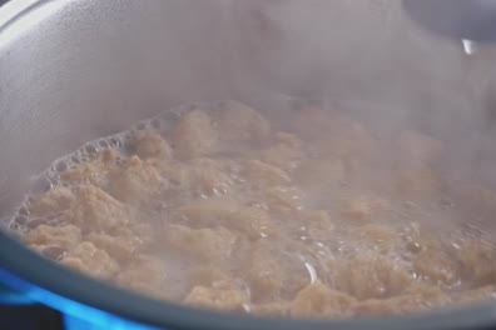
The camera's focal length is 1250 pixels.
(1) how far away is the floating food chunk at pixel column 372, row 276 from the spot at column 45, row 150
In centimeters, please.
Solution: Around 17.2 cm, point to point.
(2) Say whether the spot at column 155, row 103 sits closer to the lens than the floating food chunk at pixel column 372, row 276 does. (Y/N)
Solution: N.
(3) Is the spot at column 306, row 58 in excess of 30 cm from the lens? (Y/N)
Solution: Y.
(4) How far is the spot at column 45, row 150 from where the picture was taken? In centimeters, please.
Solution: 58.6 cm, roughly.
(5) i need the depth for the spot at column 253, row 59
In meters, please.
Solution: Depth: 0.642 m.
